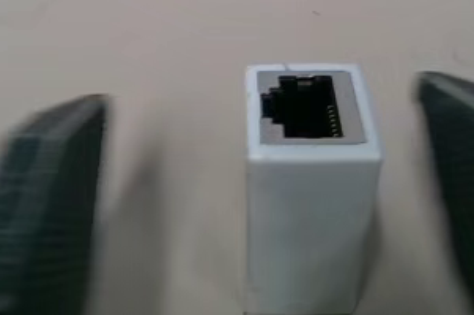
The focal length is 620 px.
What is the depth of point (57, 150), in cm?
8.6
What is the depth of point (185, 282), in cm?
9.4
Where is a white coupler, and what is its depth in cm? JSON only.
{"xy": [314, 183], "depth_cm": 7.8}
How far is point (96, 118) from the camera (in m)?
0.106
